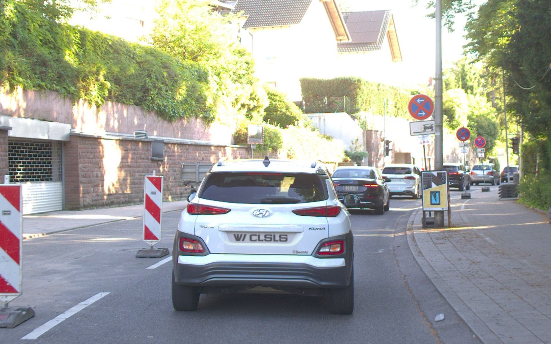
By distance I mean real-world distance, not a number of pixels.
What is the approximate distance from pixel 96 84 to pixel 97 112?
94 centimetres

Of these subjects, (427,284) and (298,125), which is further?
(298,125)

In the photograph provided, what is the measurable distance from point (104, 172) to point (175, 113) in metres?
9.95

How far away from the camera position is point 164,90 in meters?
42.9

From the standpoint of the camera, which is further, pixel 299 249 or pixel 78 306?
pixel 78 306

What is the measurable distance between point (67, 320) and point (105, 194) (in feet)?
79.5

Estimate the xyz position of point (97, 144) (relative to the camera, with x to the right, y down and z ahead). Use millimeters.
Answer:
(-5542, -860, 34166)

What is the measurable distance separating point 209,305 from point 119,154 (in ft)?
85.7

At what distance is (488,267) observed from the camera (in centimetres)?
1530

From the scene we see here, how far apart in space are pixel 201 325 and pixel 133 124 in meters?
29.8

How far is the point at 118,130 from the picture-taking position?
38041 millimetres

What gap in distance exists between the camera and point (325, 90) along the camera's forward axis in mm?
78286

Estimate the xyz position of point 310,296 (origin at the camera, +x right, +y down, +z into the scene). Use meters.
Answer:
(0.32, 1.13, 10.00)

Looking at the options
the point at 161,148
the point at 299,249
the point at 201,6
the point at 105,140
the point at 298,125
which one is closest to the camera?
the point at 299,249

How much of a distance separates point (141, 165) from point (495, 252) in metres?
22.5

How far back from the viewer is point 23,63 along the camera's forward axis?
97.3 ft

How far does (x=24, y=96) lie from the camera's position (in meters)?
29.8

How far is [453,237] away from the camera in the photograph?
70.6ft

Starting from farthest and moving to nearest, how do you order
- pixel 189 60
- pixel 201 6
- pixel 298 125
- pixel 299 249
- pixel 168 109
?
pixel 298 125 → pixel 201 6 → pixel 189 60 → pixel 168 109 → pixel 299 249

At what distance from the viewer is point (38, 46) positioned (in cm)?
3142

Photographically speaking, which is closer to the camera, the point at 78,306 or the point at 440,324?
the point at 440,324

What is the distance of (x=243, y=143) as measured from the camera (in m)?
54.6

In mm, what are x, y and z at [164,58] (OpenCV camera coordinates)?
(-4481, -4556, 44318)
